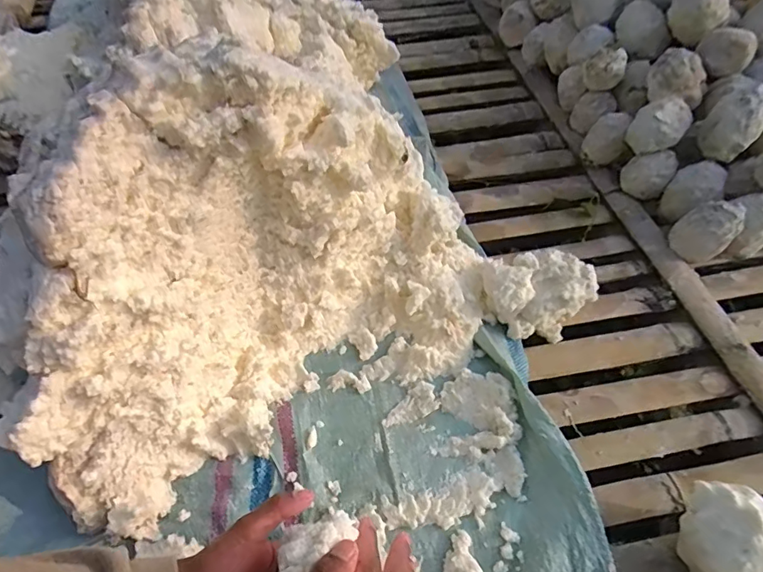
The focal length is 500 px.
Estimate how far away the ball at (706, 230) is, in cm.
66.0
